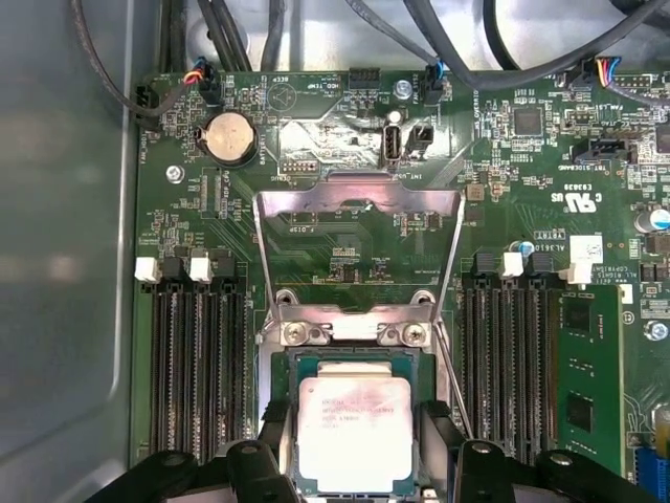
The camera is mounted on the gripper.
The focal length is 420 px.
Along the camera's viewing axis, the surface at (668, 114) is 17 cm out.
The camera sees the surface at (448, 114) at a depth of 17 cm.
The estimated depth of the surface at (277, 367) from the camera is 16 cm.
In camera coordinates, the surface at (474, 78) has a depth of 15 cm.
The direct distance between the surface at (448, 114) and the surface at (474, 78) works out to 2 cm.
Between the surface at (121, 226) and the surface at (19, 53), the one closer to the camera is the surface at (19, 53).
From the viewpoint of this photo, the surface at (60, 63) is 13 cm away.
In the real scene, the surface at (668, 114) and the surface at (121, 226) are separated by 23 cm, point to point.
